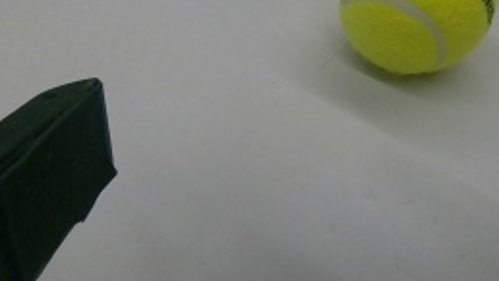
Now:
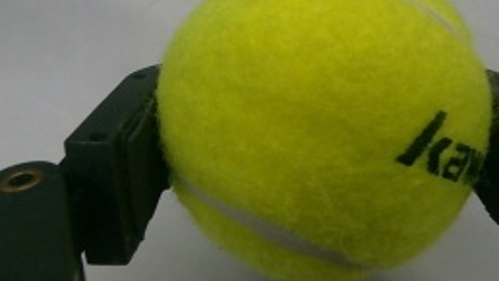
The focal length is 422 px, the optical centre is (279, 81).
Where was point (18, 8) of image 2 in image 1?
out of view
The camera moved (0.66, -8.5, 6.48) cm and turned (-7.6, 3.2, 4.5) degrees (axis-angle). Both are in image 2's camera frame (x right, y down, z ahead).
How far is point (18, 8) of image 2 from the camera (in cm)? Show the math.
In image 1: out of view, so can't triangulate
Estimated depth ~ 21.1 cm
